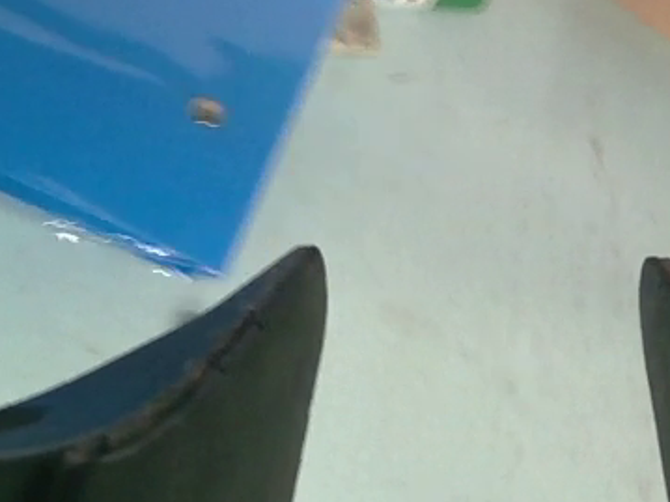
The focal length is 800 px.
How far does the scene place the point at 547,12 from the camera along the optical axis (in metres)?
0.361

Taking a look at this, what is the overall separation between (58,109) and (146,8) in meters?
0.036

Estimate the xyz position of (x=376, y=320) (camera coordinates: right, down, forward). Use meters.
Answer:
(0.016, 0.025, 0.301)

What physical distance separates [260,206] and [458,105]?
0.100m

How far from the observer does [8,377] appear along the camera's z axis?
9.25 inches

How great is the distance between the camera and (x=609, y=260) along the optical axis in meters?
0.378

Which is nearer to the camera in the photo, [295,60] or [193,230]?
[193,230]

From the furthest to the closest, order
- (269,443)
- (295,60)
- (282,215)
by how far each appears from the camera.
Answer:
(282,215)
(295,60)
(269,443)

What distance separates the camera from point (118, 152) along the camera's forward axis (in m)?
0.207

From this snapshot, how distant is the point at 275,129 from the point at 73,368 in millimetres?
87

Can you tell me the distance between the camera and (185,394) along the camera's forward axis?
0.297 feet

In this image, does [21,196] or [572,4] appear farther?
[572,4]

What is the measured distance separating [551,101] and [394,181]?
0.337 feet

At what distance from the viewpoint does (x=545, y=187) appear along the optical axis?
35.5cm

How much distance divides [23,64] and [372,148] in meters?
0.133

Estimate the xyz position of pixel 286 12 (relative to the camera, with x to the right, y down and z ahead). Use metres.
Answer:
(-0.014, -0.070, 0.236)

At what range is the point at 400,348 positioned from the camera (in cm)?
30.6

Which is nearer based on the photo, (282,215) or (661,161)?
(282,215)

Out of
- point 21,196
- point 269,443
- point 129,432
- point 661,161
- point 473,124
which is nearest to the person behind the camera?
point 129,432

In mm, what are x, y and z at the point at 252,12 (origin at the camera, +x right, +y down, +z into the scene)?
(-22, -68, 230)

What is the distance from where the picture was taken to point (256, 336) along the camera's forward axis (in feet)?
0.355

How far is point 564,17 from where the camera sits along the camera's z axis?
36.8cm

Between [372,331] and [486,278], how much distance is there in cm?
6.1
